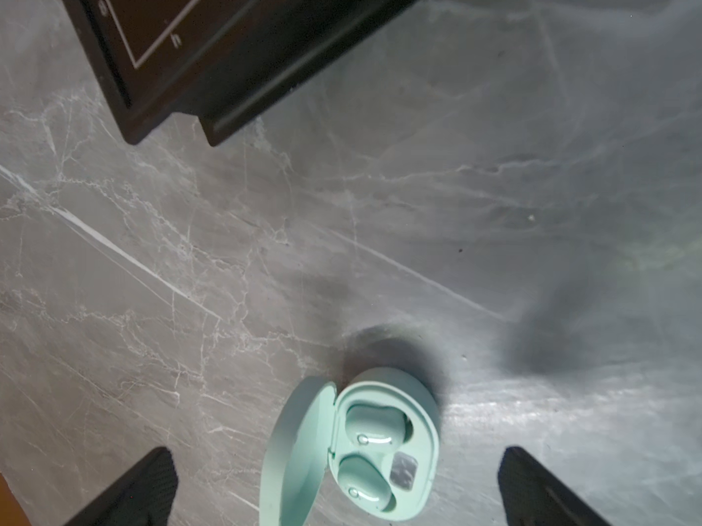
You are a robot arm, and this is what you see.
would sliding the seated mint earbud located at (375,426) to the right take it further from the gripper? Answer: Yes
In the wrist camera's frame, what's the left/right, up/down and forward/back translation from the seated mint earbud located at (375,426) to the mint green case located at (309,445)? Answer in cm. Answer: left: 2.2, then down: 0.5, then back: 0.1
